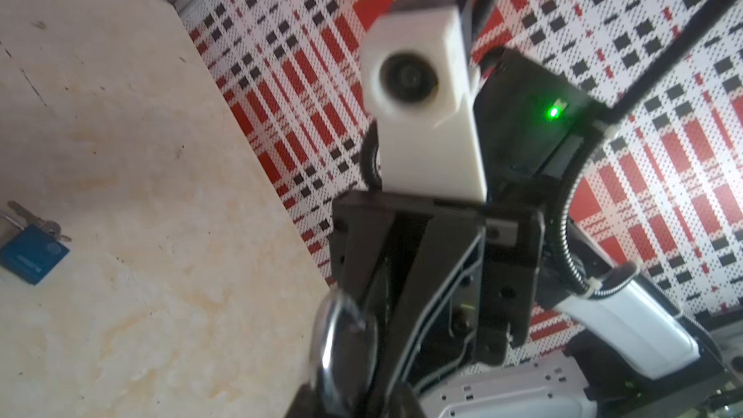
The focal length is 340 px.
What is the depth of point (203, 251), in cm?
44.4
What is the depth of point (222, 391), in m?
0.376
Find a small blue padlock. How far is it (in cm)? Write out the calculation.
Pixel: (34, 251)
Opposite edges: (0, 264), (33, 214)
Apparent size = sqrt((33 - 0)^2 + (264 - 214)^2) = 60 px
True size ≈ 4.9 cm
Depth = focal length * true size / apparent size = 340 * 4.9 / 60 = 27.8 cm
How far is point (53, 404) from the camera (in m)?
0.252
